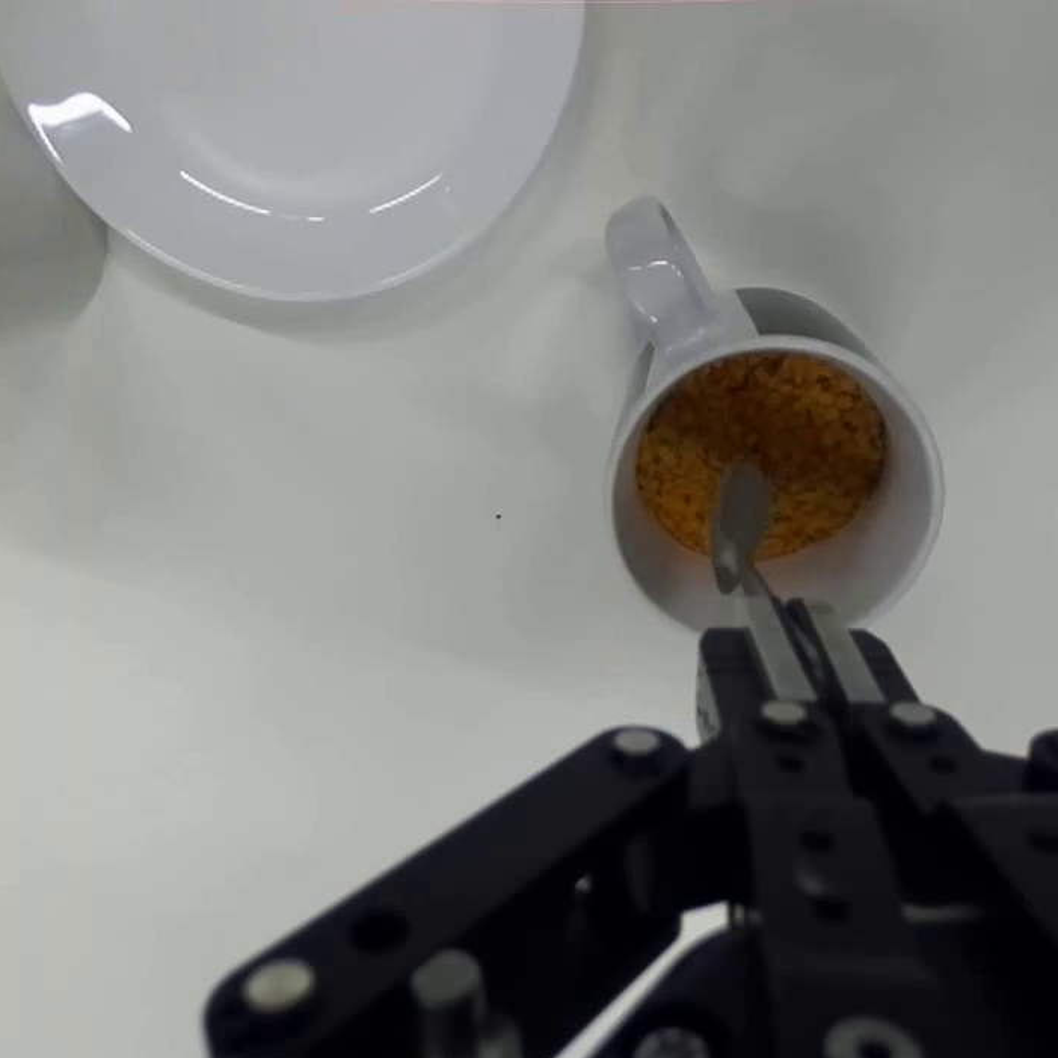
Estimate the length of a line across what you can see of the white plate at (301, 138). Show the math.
True size: about 16.2 cm
Edge pixels: (49, 150), (544, 150)
Apparent size = 544 - 49 = 495 px
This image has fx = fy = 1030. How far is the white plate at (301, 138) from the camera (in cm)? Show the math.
Depth = focal length * true size / apparent size = 1030 * 16.2 / 495 = 33.7 cm
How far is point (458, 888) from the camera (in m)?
0.10
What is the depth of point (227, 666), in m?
0.42
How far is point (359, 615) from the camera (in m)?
0.41
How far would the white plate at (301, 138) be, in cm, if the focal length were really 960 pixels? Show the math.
Depth = focal length * true size / apparent size = 960 * 16.2 / 495 = 31.4 cm
